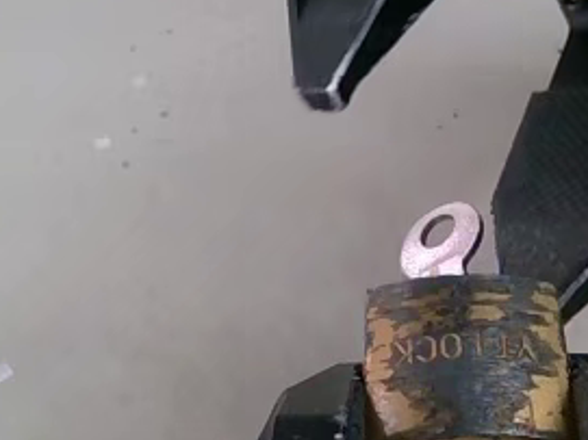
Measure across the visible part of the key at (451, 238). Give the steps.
Real size ≈ 1.0 cm
Edges: (402, 243), (480, 236)
Size in pixels = √((480 - 402)² + (243 - 236)²) = 78 px
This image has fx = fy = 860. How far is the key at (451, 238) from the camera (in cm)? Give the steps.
Depth = focal length × real size / size in pixels = 860 × 1.0 / 78 = 11.0 cm
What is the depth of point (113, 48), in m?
0.303
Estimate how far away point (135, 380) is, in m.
0.202
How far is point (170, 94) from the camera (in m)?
0.283
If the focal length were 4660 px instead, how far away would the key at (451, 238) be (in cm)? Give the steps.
Depth = focal length × real size / size in pixels = 4660 × 1.0 / 78 = 59.7 cm
